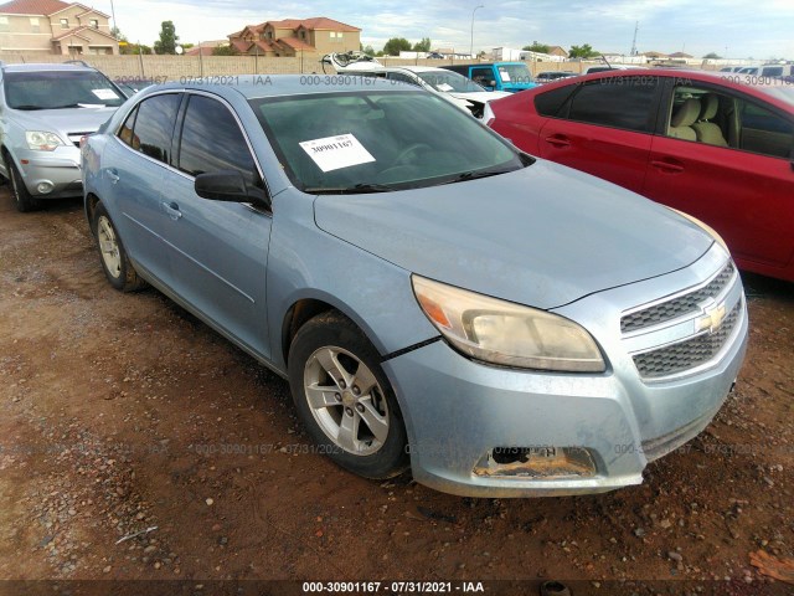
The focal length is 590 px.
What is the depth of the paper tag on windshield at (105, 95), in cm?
773.8
